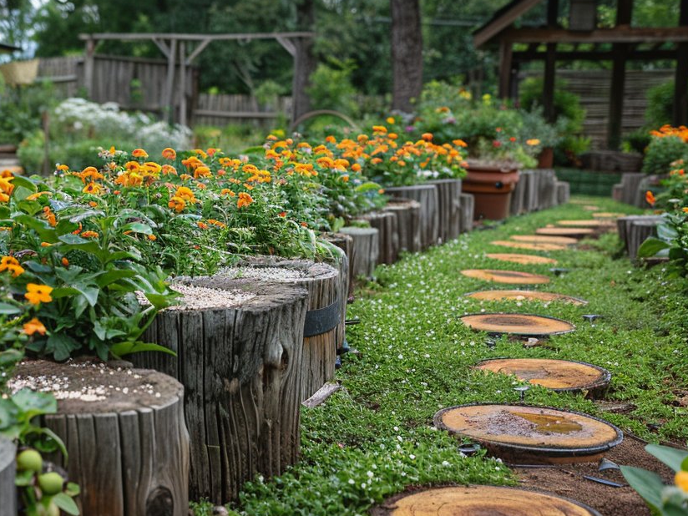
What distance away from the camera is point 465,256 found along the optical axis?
7.76 meters

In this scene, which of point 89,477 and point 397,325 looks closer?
point 89,477

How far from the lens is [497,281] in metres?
6.67

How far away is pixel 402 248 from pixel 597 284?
1.56 metres

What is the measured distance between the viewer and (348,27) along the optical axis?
21.6 meters

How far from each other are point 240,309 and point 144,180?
2.81ft

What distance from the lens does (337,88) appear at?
1891 centimetres

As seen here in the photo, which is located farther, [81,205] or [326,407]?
[326,407]

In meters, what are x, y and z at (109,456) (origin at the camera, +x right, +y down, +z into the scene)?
(-0.57, 0.48, 2.19)

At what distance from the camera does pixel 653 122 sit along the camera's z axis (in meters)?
17.3

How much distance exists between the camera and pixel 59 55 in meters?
28.9

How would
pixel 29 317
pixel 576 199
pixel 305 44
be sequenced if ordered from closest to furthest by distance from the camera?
1. pixel 29 317
2. pixel 576 199
3. pixel 305 44

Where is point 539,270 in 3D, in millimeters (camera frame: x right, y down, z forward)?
(1517, 98, 7268)

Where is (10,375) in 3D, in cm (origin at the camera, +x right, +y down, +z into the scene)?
(-86, 30, 229)

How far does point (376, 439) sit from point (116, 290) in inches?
43.9

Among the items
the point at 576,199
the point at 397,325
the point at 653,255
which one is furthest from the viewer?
the point at 576,199

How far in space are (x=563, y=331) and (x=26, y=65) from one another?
65.7 ft

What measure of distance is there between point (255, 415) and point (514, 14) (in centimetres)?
1226

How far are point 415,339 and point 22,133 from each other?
15.0 m

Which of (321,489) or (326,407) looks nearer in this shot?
(321,489)

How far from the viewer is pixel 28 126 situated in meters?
18.2

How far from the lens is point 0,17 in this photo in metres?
30.3

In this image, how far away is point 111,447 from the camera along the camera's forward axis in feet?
7.16
